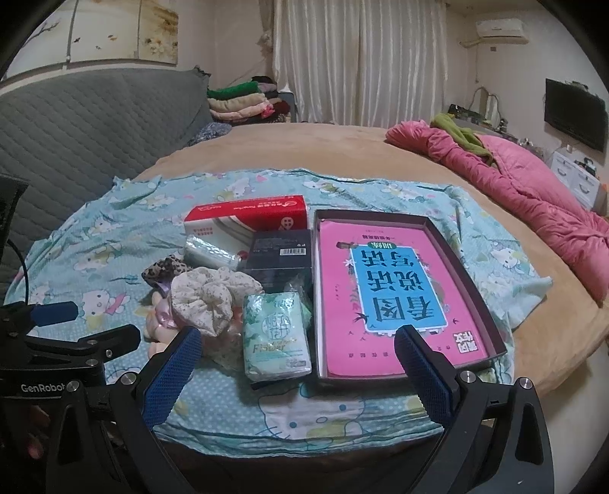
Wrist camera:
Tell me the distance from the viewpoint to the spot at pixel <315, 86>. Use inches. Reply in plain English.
Roughly 85.9 inches.
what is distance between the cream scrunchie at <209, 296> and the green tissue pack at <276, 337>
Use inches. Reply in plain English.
They're about 2.9 inches apart.
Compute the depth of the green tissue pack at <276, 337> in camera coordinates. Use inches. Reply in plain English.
Roughly 7.3 inches from the viewpoint.
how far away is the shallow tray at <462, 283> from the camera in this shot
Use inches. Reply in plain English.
That's 11.2 inches.
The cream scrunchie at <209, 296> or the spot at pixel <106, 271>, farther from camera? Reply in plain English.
Probably the spot at pixel <106, 271>.
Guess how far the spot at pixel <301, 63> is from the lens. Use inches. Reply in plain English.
It's 78.4 inches away.
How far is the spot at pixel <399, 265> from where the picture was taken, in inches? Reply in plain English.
The depth is 13.2 inches.
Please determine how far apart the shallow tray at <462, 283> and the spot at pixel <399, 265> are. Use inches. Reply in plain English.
I'd say 4.1 inches.
